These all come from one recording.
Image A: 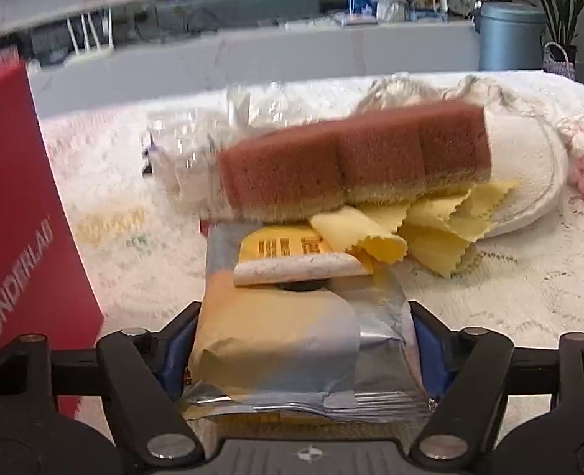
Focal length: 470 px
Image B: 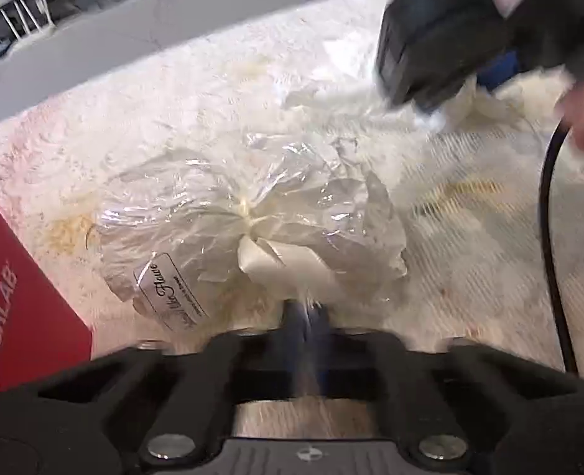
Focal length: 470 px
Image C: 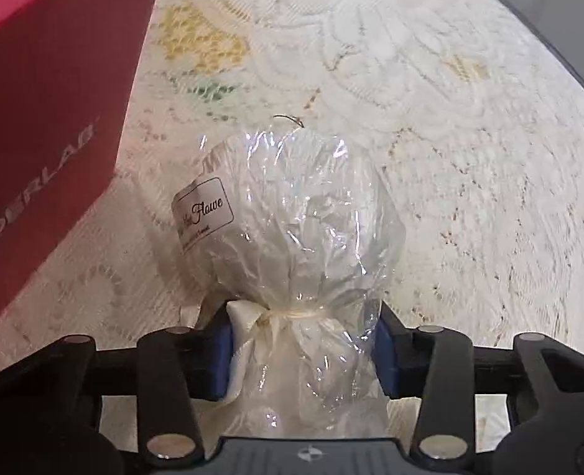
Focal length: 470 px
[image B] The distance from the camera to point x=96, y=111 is 41.4 cm.
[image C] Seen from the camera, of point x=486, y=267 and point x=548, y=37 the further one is point x=548, y=37.
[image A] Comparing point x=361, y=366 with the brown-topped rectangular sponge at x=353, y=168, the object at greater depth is the brown-topped rectangular sponge at x=353, y=168.
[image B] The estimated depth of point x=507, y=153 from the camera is 22.9 cm.
